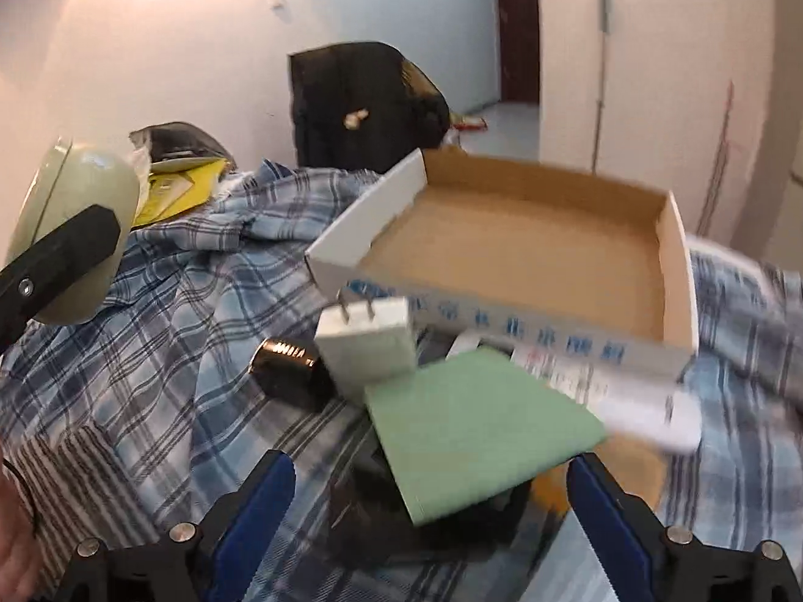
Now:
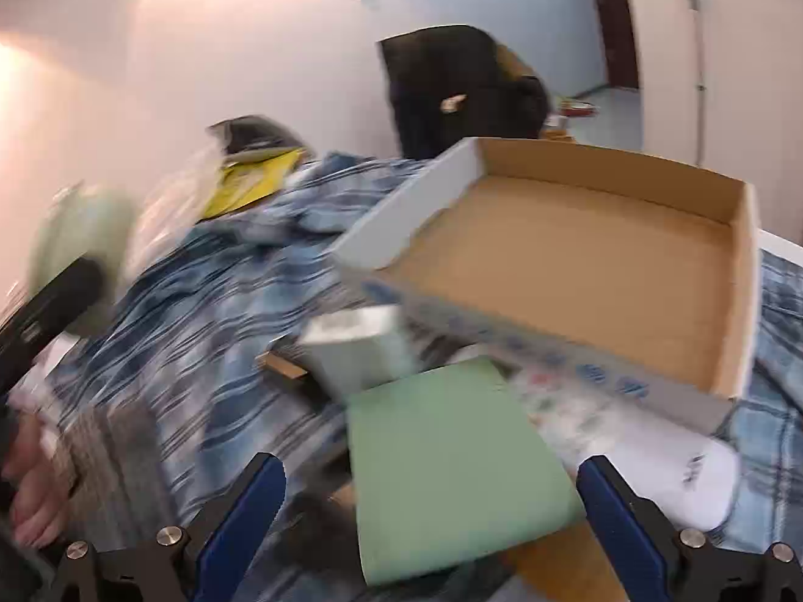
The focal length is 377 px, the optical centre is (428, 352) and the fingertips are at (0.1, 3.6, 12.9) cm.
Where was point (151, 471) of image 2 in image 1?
[128, 500]
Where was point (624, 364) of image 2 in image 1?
[606, 333]
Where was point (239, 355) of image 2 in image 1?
[213, 362]
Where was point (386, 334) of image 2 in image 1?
[405, 322]
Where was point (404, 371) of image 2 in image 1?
[414, 358]
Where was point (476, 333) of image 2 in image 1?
[471, 320]
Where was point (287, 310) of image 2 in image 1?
[255, 314]
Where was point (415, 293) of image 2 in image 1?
[408, 286]
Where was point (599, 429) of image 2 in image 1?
[590, 388]
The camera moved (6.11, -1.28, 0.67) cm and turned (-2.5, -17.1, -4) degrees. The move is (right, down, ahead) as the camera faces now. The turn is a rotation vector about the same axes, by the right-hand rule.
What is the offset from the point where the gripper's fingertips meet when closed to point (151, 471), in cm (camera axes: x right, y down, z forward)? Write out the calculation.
In image 1: (128, 500)
Lens distortion: large, but it has little effect on this depth
Without the rotation = (128, 500) rotated by (2.5, 17.1, 4) degrees = (276, 445)
Shift in x = 276 - 151 = 125 px
Pixels from centre = 276 - 428 = -152 px
Depth = (focal length × move right - pixels from centre × move ahead) / shift = (377 × 6.11 - (-152) × 0.67) / 125 = (2303.47 - (-101.84)) / 125 = 2405.31 / 125 = 19.2 cm
Right of the camera ≈ -18.5 cm
Down from the camera ≈ 8.0 cm
From the fingertips = (right, down, depth) - fingertips = (-18.5, 8.0, 19.2) - (0.1, 3.6, 12.9) = (-18.6, 4.4, 6.3) cm
Would closing now pinch that exact spot? no
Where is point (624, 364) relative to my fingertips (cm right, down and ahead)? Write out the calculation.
In image 1: (606, 333)
Lens distortion: large, but it has little effect on this depth
Without the rotation = (606, 333) rotated by (2.5, 17.1, 4) degrees = (775, 330)
Shift in x = 775 - 624 = 151 px
Pixels from centre = 775 - 428 = 347 px
Depth = (focal length × move right - pixels from centre × move ahead) / shift = (377 × 6.11 - 347 × 0.67) / 151 = (2303.47 - 232.49) / 151 = 2070.98 / 151 = 13.7 cm
Right of the camera ≈ 7.9 cm
Down from the camera ≈ 0.5 cm
From the fingertips = (right, down, depth) - fingertips = (7.9, 0.5, 13.7) - (0.1, 3.6, 12.9) = (7.8, -3.1, 0.8) cm
Would closing now pinch that exact spot? no
